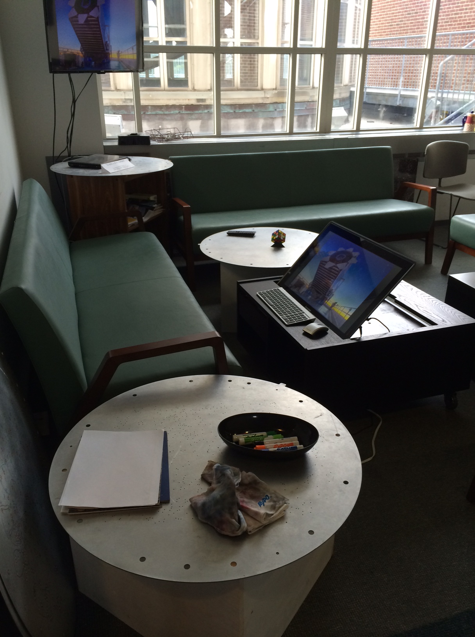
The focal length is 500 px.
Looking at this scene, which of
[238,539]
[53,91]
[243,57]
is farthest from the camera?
[243,57]

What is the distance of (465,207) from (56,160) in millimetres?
3836

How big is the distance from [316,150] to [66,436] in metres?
3.57

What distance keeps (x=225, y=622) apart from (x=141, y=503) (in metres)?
0.33

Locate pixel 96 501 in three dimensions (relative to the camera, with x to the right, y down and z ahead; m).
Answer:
(-0.31, 0.40, 1.10)

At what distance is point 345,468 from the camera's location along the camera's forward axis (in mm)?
1213

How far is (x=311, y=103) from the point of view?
462cm

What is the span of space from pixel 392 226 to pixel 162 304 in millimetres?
2383

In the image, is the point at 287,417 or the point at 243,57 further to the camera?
the point at 243,57

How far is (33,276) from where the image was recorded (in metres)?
1.57

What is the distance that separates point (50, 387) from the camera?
1.56 meters

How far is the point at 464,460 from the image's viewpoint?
6.47 feet

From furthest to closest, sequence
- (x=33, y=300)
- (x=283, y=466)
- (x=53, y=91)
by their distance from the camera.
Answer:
(x=53, y=91) → (x=33, y=300) → (x=283, y=466)

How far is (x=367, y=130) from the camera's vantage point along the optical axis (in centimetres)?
486

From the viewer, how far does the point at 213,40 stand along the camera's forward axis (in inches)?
162

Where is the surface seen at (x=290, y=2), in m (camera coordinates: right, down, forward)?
(0.44, -2.64, 4.20)

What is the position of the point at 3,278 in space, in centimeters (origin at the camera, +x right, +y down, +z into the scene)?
(-70, -12, 150)

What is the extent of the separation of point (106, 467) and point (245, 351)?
5.29 ft

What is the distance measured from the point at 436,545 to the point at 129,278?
177 cm

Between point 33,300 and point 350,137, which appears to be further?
point 350,137

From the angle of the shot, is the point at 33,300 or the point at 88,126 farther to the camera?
the point at 88,126

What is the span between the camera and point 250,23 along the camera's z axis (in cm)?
418

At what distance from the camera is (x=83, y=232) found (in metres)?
3.30
